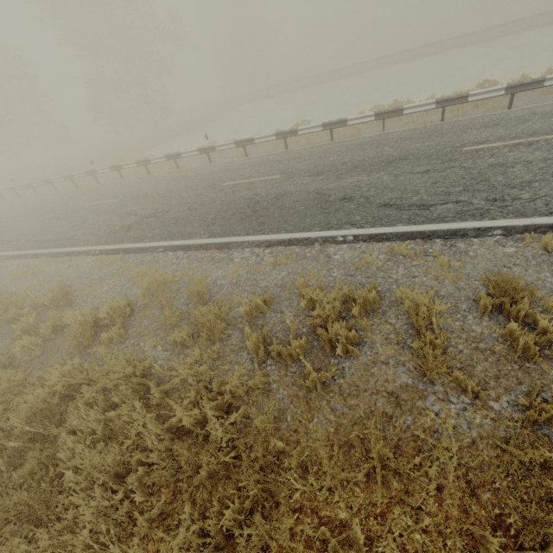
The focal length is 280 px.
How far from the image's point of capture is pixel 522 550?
85.4 inches

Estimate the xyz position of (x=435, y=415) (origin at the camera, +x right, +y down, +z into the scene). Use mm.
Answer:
(1682, 1464, 2918)

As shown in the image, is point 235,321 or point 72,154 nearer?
point 235,321

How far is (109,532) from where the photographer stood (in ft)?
8.75

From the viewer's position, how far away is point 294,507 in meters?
2.72

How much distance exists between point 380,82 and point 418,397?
3373cm

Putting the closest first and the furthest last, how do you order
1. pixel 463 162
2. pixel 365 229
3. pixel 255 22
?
pixel 365 229, pixel 463 162, pixel 255 22

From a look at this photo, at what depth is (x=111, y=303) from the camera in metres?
5.19

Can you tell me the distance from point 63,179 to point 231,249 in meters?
16.8

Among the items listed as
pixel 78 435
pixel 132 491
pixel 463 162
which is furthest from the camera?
pixel 463 162

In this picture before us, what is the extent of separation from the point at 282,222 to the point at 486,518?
5.74 m

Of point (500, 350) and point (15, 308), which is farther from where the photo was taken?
point (15, 308)

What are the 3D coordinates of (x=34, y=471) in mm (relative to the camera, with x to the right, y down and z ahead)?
(-2912, 2349, 3334)

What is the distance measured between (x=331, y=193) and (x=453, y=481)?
6195 mm

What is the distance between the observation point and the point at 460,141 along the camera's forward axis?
7.81 meters

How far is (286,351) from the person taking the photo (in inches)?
144

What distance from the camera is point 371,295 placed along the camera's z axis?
3.94m

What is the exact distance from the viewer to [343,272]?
197 inches

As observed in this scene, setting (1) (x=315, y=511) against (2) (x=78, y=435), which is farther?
(2) (x=78, y=435)

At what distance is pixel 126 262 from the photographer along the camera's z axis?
7.51 m

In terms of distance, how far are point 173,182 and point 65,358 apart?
8977 millimetres

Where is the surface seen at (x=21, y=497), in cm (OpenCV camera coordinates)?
(-273, 236, 295)

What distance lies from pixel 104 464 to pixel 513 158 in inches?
365
